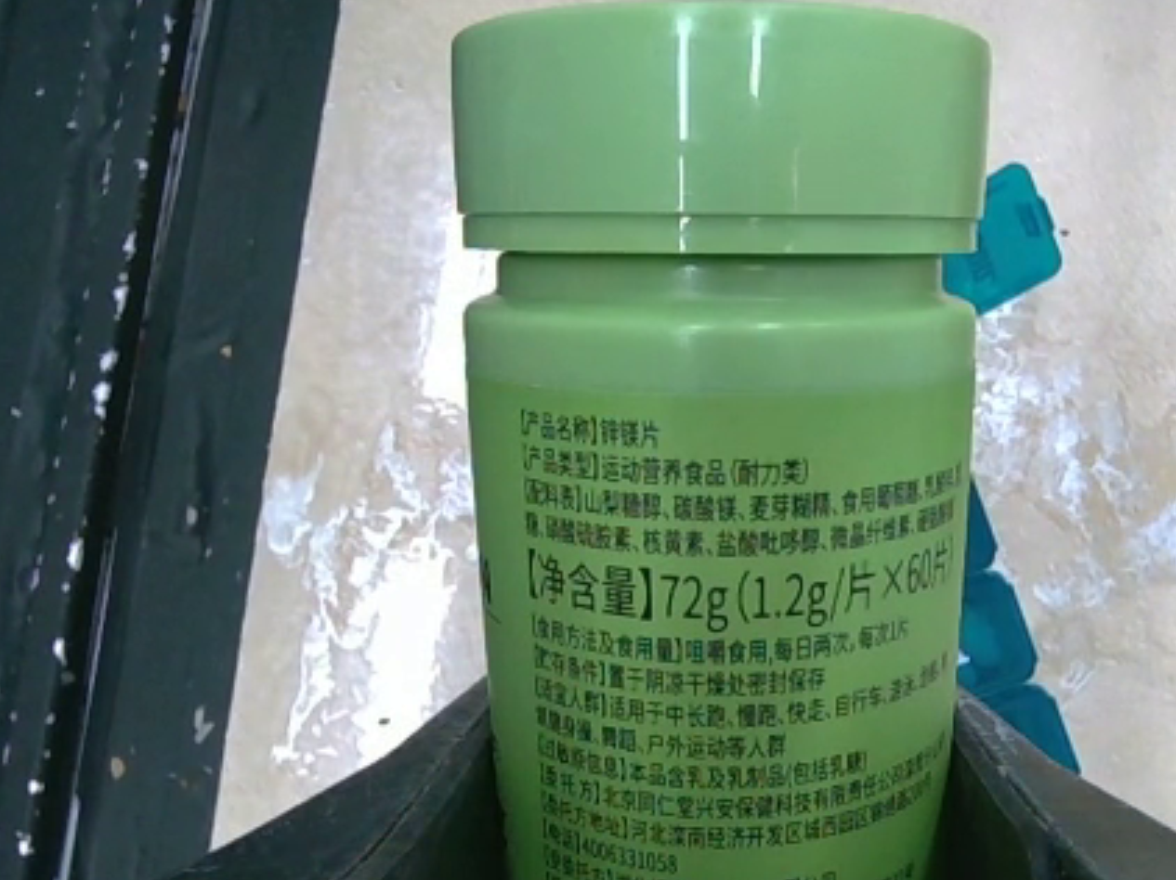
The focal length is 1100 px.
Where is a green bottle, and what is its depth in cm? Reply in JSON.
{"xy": [723, 193], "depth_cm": 8.3}
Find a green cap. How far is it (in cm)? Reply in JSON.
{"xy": [773, 129], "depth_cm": 8.2}
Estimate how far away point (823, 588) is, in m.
0.093
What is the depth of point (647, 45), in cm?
8.0
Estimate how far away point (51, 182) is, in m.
0.280
